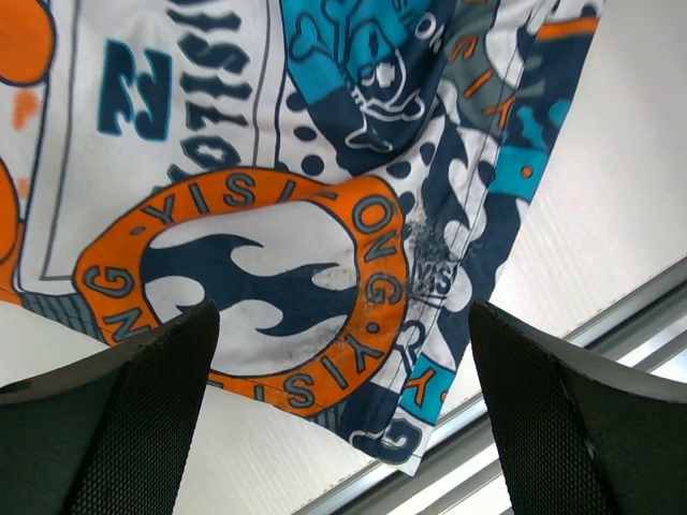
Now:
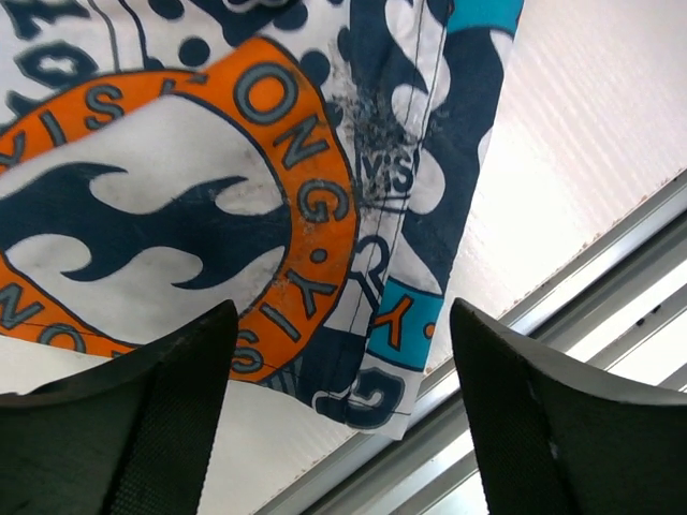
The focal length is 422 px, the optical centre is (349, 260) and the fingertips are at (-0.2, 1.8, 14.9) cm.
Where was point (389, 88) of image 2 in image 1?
[444, 220]
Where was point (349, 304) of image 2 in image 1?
[391, 367]
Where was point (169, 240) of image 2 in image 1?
[266, 297]
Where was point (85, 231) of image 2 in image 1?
[209, 279]
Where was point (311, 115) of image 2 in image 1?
[393, 230]
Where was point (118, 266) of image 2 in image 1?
[220, 308]
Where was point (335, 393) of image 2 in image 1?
[372, 433]
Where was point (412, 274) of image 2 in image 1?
[438, 353]
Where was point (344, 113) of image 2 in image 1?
[412, 231]
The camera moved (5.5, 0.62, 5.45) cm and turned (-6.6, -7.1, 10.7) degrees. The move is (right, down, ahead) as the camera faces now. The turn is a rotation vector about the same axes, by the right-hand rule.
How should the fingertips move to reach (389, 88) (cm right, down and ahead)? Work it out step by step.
In image 1: (444, 220)
Lens distortion: small
Without the rotation = (444, 220) rotated by (6.6, 7.1, -10.7) degrees = (489, 145)
Shift in x = 489 - 389 = 100 px
Pixels from centre = 489 - 349 = 140 px
Depth = (focal length * move right - pixels from centre * move ahead) / shift = (422 * 5.5 - 140 * 5.45) / 100 = (2321 - 763) / 100 = 1558 / 100 = 15.6 cm
Right of the camera = (x - centre x) * depth / focal length = (389 - 349) * 15.6 / 422 = 1.5 cm
Down from the camera = (y - centre y) * depth / focal length = (88 - 260) * 15.6 / 422 = -6.4 cm
Offset = (right, down, depth) - fingertips = (1.5, -6.4, 15.6) - (-0.2, 1.8, 14.9) = (1.7, -8.2, 0.7) cm
Between the fingers? no
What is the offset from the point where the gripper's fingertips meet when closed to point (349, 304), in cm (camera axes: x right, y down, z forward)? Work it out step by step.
In image 1: (391, 367)
Lens distortion: small
Without the rotation = (391, 367) rotated by (6.6, 7.1, -10.7) degrees = (458, 304)
Shift in x = 458 - 349 = 109 px
Pixels from centre = 458 - 349 = 109 px
Depth = (focal length * move right - pixels from centre * move ahead) / shift = (422 * 5.5 - 109 * 5.45) / 109 = (2321 - 594.05) / 109 = 1726.95 / 109 = 15.8 cm
Right of the camera = (x - centre x) * depth / focal length = (349 - 349) * 15.8 / 422 = 0.0 cm
Down from the camera = (y - centre y) * depth / focal length = (304 - 260) * 15.8 / 422 = 1.6 cm
Offset = (right, down, depth) - fingertips = (0.0, 1.6, 15.8) - (-0.2, 1.8, 14.9) = (0.2, -0.2, 0.9) cm
Between the fingers? maybe
